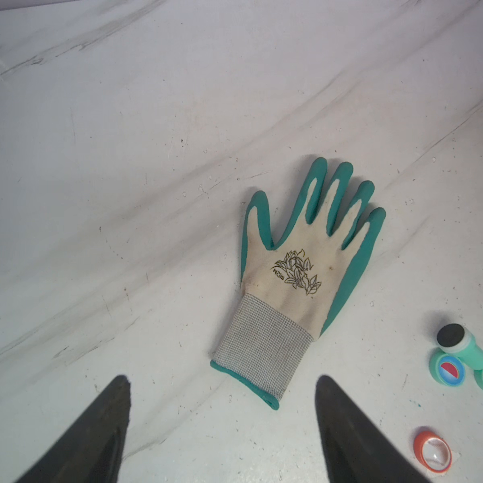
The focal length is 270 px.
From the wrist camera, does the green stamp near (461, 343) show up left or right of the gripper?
right
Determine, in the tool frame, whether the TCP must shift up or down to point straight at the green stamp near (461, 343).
down
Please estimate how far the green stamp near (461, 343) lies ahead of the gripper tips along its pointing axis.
4.0 inches
